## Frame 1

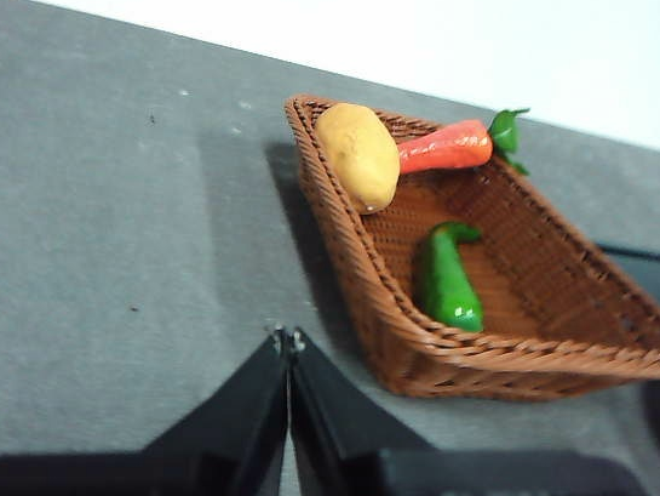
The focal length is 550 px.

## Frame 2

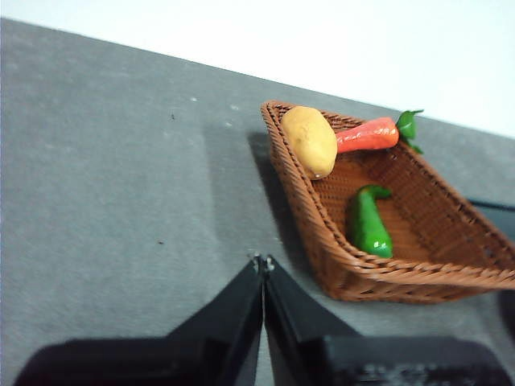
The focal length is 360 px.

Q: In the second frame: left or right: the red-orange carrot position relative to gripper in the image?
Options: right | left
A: right
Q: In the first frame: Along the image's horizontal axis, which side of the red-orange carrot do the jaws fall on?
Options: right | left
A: left
